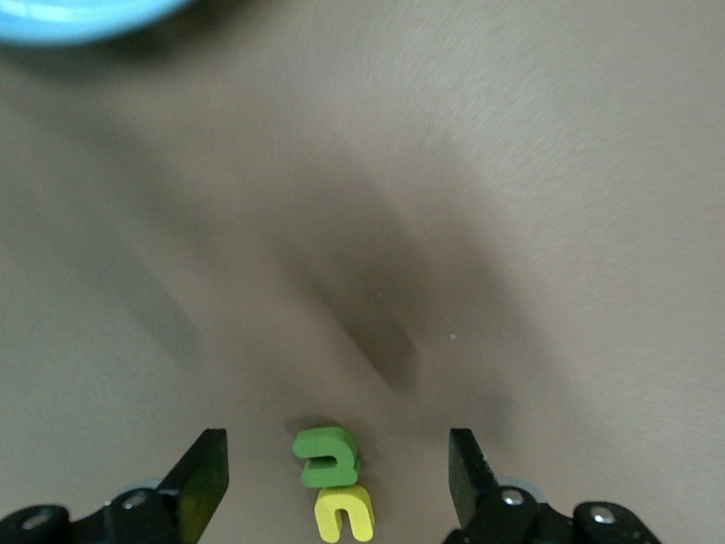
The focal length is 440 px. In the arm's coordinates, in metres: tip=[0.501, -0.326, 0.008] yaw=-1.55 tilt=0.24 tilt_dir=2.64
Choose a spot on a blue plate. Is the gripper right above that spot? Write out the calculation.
Blue plate: at (28, 22)
Going straight down, the gripper lands at: (344, 420)
Error right in the image ~ -0.083 m
Error up in the image ~ 0.142 m
Image right, in the arm's axes = (cos(yaw), sin(yaw)) = (cos(-1.55), sin(-1.55)) = (0.021, -1.000)
Image up, in the arm's axes = (-sin(yaw), cos(yaw)) = (1.000, 0.021)
Move = error right * image right + error up * image up = -0.083 * (0.021, -1.000) + 0.142 * (1.000, 0.021) = (0.140, 0.086) m
Goal = tip + move = (0.501, -0.326) + (0.140, 0.086) = (0.641, -0.240) m
Distance to move = sqrt(0.140**2 + 0.086**2) = 0.164 m
Lined up (within 0.02 m)? 0.164 >= 0.02, so no
